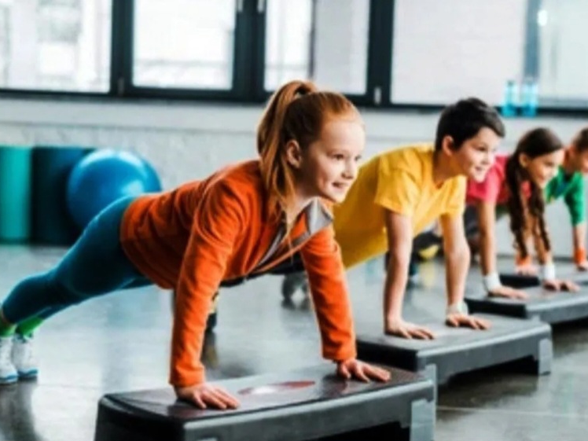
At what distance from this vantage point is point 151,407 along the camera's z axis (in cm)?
207

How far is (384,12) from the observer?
646cm

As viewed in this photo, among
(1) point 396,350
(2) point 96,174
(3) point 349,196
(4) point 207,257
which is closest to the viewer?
(4) point 207,257

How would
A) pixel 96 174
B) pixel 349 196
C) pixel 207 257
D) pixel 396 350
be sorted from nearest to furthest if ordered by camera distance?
pixel 207 257
pixel 396 350
pixel 349 196
pixel 96 174

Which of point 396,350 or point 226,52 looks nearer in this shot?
point 396,350

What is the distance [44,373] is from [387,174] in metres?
1.05

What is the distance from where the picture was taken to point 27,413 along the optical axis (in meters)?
2.52

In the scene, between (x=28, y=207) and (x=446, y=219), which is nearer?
(x=446, y=219)

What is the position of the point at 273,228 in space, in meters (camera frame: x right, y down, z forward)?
(-0.04, 0.02, 2.22)

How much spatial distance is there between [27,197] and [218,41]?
147 centimetres

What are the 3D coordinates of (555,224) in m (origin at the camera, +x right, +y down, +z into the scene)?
(1.51, 0.02, 6.44)

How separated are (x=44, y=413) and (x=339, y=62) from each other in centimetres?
439

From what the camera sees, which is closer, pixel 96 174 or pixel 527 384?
pixel 527 384

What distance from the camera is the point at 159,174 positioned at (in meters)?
6.60

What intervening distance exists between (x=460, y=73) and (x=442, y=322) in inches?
142

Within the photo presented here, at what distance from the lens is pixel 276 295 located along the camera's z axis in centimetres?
453

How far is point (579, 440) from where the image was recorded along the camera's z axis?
2.48 meters

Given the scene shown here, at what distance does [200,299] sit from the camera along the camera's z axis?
2.06 metres

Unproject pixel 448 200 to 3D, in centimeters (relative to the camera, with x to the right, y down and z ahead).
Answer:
(44, -6, 314)

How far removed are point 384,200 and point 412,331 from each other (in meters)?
0.35

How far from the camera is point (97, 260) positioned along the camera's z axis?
2469 mm

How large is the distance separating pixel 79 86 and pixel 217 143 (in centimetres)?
94

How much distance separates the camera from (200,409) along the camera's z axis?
205 centimetres
